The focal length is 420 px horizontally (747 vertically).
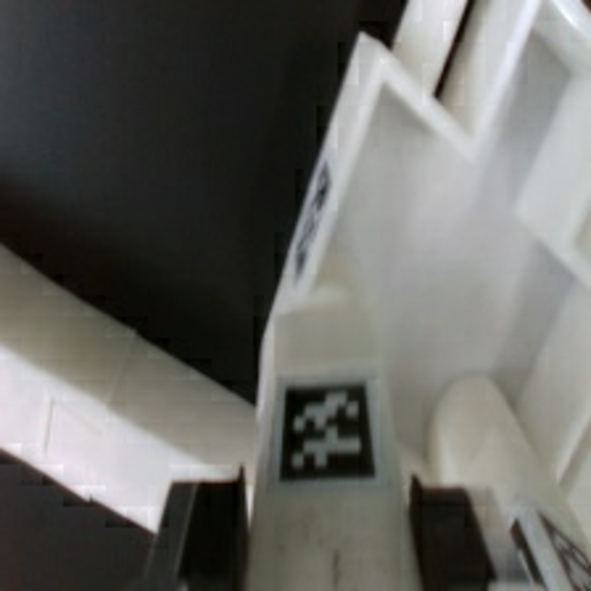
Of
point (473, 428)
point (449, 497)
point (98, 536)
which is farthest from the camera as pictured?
point (98, 536)

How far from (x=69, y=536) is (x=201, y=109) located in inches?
4.50

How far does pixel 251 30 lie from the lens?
0.439 ft

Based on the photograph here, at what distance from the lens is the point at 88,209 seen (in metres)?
0.14

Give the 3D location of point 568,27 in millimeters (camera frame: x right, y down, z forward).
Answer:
(82, -45, 128)

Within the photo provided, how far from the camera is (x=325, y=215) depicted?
0.390 feet

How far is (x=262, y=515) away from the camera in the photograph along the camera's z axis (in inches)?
2.73

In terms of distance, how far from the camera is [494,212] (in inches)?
5.85

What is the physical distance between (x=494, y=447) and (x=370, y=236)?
0.186 ft

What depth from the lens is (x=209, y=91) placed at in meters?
0.14

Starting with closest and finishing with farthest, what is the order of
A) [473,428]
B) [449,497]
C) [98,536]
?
[449,497] → [473,428] → [98,536]

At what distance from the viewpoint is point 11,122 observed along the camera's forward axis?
0.14 metres

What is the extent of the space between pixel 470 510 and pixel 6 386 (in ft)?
0.42

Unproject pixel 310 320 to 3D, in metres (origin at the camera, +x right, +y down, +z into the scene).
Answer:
(0.002, 0.004, 0.098)

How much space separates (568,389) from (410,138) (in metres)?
0.08

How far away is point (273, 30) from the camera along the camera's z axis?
0.13 meters

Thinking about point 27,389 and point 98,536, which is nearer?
point 27,389

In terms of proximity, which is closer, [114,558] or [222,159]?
[222,159]

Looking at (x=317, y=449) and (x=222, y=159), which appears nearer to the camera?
(x=317, y=449)

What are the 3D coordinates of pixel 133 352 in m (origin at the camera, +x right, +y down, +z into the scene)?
(-0.059, 0.012, 0.147)

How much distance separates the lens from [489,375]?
0.533 feet

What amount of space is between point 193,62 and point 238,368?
0.211ft
